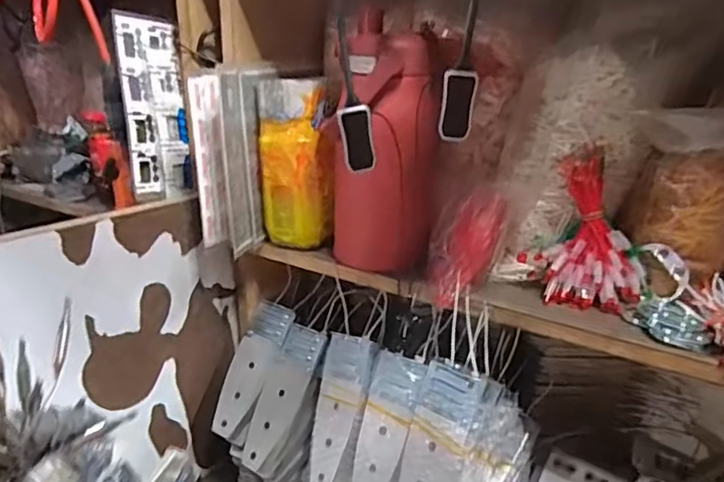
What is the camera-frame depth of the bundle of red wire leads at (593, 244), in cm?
48.1
